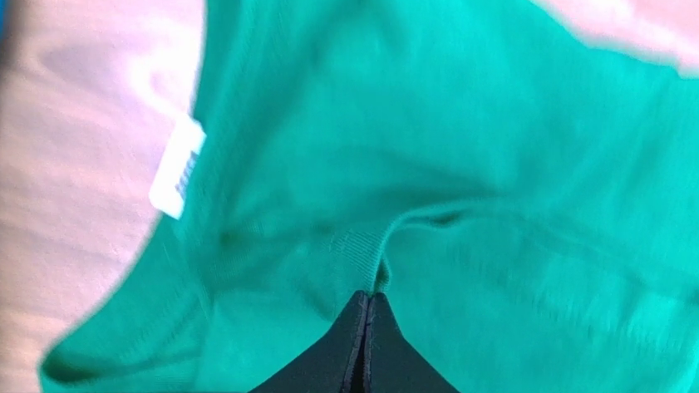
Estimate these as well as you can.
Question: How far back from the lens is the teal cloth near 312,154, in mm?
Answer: 184 mm

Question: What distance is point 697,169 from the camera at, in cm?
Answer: 17.9 cm

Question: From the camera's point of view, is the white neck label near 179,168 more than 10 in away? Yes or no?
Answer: no

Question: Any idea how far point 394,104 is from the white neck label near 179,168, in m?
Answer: 0.076 m

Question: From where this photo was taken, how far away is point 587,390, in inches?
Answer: 7.3 in

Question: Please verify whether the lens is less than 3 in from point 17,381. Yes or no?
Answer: no

